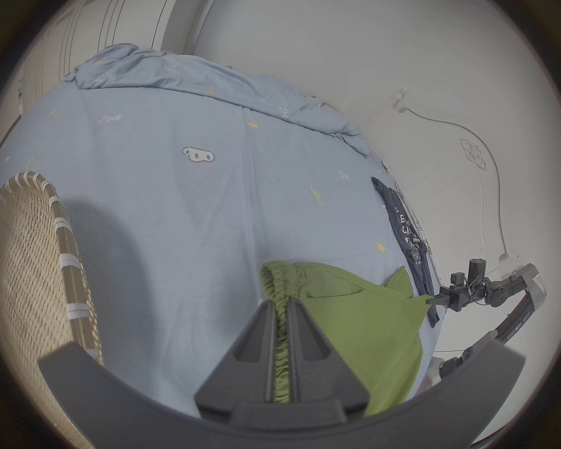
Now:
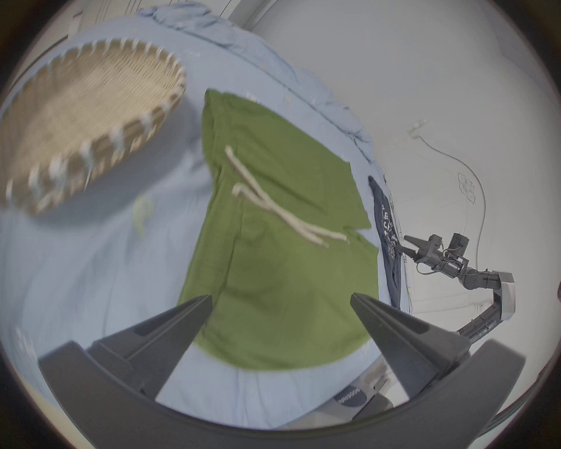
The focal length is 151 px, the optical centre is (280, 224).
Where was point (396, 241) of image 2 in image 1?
[419, 241]
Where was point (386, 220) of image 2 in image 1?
[403, 224]
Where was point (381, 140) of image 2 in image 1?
[367, 123]
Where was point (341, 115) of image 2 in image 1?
[321, 116]
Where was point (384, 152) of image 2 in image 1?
[374, 135]
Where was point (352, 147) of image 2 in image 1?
[343, 149]
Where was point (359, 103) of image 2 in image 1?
[331, 89]
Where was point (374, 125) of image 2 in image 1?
[353, 108]
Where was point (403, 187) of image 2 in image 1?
[406, 169]
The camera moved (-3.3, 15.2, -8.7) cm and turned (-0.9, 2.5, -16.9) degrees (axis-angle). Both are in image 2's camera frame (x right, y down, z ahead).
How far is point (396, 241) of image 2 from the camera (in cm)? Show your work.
Same point in image 1: (419, 241)
Lens distortion: too large to triangulate
Depth: about 64.6 cm
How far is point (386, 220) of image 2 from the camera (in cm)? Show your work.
Same point in image 1: (403, 224)
Lens distortion: too large to triangulate
Depth: about 63.5 cm
